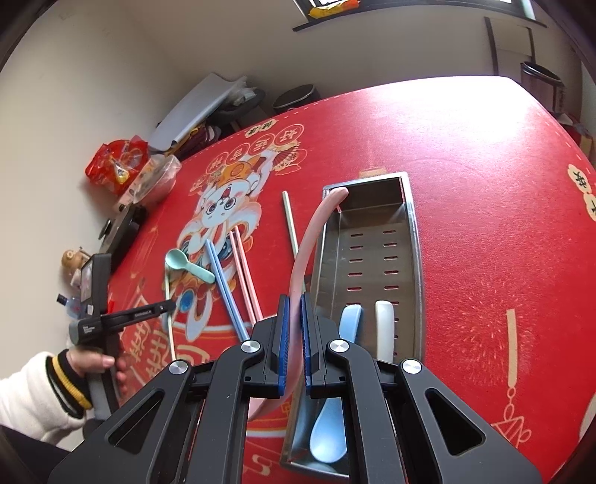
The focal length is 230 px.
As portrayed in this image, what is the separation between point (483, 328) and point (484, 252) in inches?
2.92

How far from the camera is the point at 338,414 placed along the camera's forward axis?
14.5 centimetres

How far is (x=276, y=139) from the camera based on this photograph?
46.8cm

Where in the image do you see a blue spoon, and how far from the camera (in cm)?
(328, 432), 13.6 cm

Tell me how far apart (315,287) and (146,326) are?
35.1 cm

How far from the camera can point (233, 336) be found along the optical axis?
10.07 inches

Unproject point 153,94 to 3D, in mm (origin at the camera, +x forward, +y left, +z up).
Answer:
(886, 777, 852)

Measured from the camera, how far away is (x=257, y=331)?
9.0cm

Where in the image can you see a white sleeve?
(37, 390)

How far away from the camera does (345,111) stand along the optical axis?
0.410 meters

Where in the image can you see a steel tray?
(409, 238)

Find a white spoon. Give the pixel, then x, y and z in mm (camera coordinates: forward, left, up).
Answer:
[383, 328], at (170, -74, -66)

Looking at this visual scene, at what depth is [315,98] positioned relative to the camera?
3.113 ft

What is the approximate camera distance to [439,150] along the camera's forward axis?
0.830ft

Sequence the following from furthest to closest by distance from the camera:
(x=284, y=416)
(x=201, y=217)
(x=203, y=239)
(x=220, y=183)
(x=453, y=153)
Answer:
1. (x=220, y=183)
2. (x=201, y=217)
3. (x=203, y=239)
4. (x=453, y=153)
5. (x=284, y=416)

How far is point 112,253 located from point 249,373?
718mm

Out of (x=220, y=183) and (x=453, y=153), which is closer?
(x=453, y=153)

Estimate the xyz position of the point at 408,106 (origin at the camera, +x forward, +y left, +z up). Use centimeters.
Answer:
(33.2, -21.3, 26.3)

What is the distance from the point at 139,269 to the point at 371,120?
0.602 m

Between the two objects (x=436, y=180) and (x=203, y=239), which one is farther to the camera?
(x=203, y=239)

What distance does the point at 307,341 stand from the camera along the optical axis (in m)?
0.083

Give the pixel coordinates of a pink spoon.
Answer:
(317,227)
